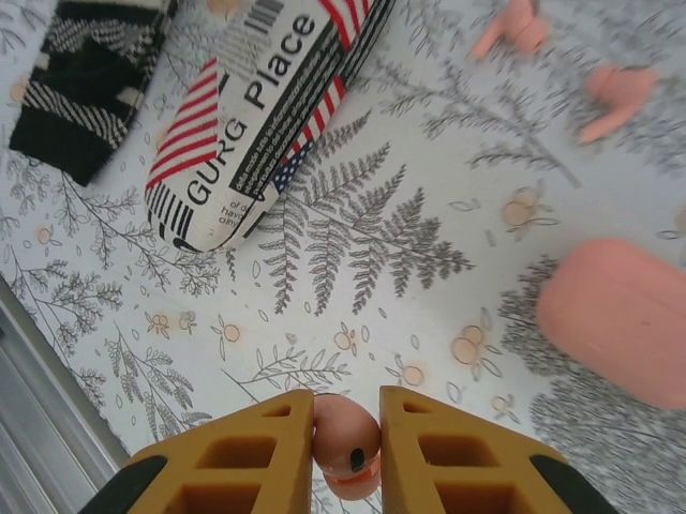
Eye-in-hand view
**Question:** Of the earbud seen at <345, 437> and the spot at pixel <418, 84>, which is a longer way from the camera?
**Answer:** That would be the spot at pixel <418, 84>.

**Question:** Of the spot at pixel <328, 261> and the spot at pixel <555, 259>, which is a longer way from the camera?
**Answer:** That would be the spot at pixel <328, 261>.

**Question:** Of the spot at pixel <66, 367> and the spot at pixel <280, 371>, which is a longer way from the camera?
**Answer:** That would be the spot at pixel <66, 367>.

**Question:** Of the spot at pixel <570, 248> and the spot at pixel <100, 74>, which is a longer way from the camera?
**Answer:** That would be the spot at pixel <100, 74>.

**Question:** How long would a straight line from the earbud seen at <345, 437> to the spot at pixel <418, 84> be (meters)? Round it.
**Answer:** About 0.16 metres, straight-line.

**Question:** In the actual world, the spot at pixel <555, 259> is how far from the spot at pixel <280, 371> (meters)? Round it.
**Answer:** 0.13 metres or so.

